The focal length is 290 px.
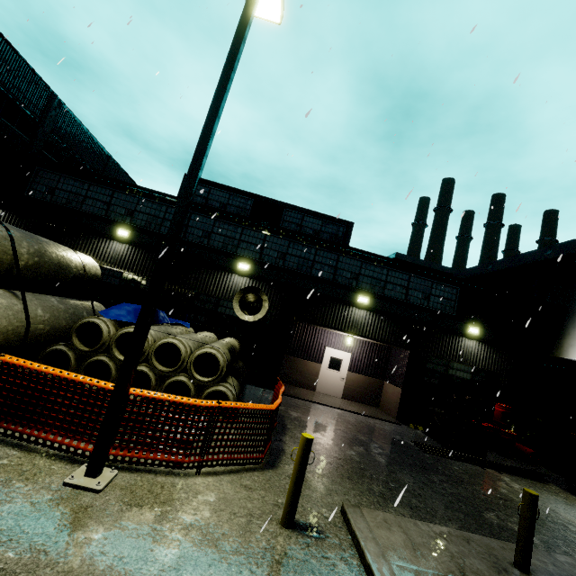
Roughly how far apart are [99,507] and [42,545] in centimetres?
75

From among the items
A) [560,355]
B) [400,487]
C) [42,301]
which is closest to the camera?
[400,487]

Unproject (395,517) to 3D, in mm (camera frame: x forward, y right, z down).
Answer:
(5203, 1943, 4138)

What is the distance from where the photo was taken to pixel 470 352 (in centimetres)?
1466

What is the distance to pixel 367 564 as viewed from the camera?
3.90 meters

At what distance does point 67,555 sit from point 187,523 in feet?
4.46

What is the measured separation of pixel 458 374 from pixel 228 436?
531 inches

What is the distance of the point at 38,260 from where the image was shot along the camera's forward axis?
28.3 ft

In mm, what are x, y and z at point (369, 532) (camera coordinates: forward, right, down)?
(4516, 1277, 3831)

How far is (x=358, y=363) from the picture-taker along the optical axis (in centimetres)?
1611

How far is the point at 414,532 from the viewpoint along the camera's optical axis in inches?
192

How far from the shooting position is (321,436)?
8.98m

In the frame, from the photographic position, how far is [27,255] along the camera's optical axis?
324 inches

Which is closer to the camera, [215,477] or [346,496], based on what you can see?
[215,477]

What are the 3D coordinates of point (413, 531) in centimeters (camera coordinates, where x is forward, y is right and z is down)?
(491, 214, 415)

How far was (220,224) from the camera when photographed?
14.5 m

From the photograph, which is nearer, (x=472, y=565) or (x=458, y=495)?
(x=472, y=565)

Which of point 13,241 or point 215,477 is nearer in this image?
point 215,477

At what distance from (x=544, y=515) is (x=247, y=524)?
326 inches

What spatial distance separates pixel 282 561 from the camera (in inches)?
146

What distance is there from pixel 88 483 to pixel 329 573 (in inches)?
138

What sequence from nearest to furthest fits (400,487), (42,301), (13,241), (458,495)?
(400,487)
(458,495)
(13,241)
(42,301)

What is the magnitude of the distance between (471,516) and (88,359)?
1005 cm
